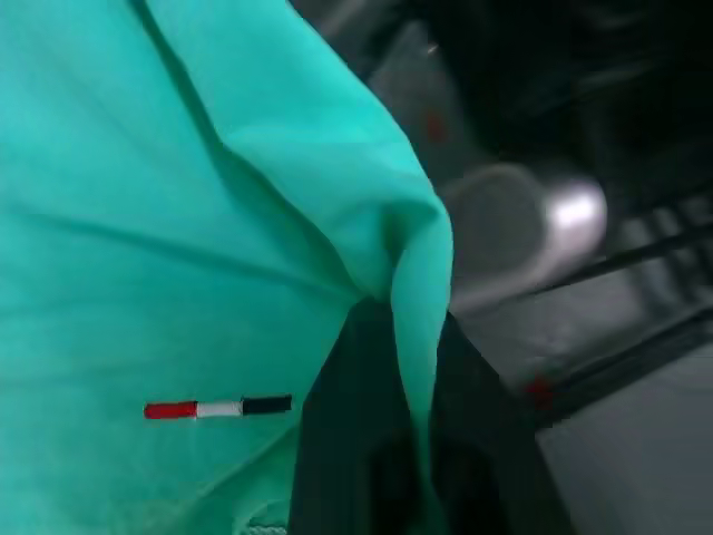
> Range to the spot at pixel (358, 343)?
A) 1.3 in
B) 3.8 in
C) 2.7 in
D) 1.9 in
C
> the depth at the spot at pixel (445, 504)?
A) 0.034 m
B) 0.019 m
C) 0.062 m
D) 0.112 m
C
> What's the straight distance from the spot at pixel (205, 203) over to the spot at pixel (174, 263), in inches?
0.7 in
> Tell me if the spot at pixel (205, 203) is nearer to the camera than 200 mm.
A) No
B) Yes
B
